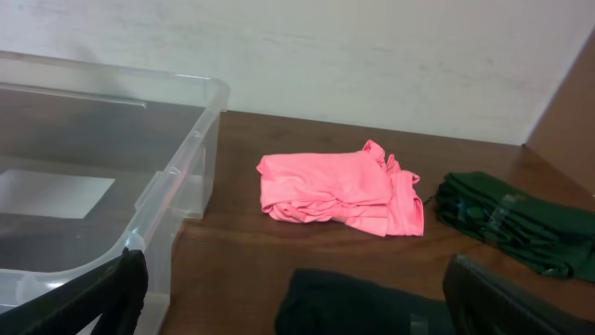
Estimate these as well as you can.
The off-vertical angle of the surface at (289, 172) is 78 degrees.
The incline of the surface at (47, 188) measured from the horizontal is 1 degree.
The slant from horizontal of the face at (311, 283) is 29 degrees.
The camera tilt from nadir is 58 degrees.
